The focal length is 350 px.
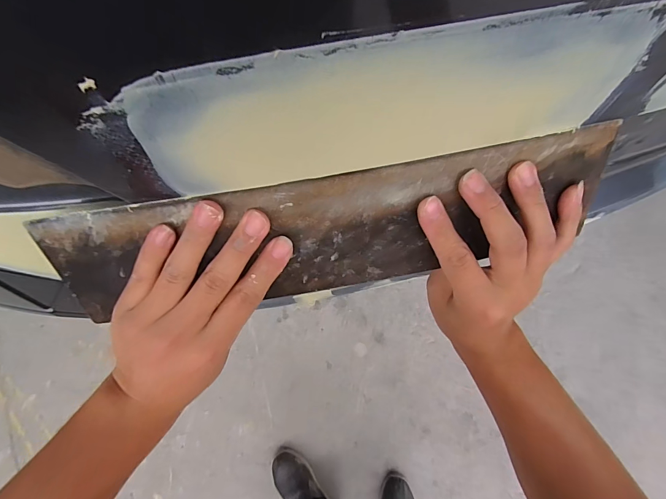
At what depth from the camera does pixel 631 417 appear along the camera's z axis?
1.036 m

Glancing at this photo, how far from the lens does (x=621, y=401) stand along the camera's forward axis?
41.39 inches

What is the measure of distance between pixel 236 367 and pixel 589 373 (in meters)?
1.068

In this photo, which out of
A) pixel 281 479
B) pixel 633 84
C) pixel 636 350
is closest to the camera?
pixel 633 84

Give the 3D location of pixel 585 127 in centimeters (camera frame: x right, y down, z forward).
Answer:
(15.5, -7.5, 21.5)

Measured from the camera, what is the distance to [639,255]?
3.594 feet

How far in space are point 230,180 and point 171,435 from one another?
42.56 inches

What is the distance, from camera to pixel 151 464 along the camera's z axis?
3.259ft

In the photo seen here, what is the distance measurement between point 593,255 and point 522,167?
1135 mm

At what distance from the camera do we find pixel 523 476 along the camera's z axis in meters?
0.308

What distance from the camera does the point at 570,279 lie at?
3.594ft

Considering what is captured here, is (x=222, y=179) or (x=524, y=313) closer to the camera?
(x=222, y=179)

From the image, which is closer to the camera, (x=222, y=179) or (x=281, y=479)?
(x=222, y=179)

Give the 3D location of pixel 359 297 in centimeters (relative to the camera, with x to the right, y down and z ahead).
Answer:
(8.2, 15.0, 110.9)

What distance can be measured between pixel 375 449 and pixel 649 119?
989 millimetres

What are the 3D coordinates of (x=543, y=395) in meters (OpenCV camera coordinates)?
(0.176, 0.122, 0.294)

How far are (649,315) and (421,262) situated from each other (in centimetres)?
125.6

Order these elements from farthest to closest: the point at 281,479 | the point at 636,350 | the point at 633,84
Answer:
the point at 636,350, the point at 281,479, the point at 633,84

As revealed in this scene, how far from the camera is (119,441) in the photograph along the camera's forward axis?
0.238 meters

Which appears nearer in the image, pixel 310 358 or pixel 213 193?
pixel 213 193

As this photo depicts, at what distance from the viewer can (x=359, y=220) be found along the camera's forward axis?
0.749 feet

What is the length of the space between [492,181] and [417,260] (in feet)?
0.238

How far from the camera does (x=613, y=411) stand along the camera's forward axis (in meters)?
1.049
